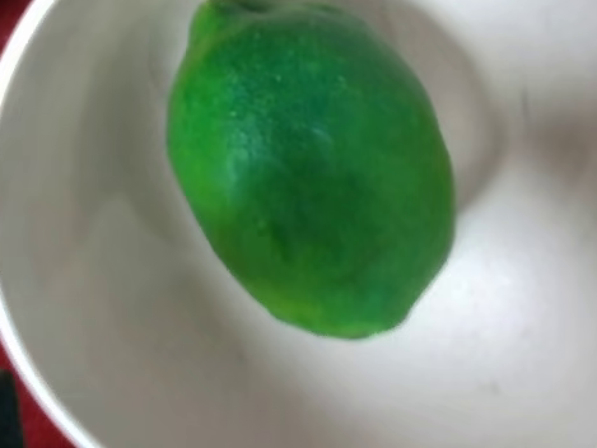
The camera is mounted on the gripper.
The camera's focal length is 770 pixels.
straight-line distance the fruit located at (311, 159) to the bowl located at (563, 231) (mm) = 86
straight-line distance pixel (586, 411) to pixel (295, 144) (mm) = 96
straight-line distance pixel (596, 159) to pixel (551, 432) (mm) = 69
straight-line distance pixel (463, 332) to pixel (402, 17) (mm) = 91
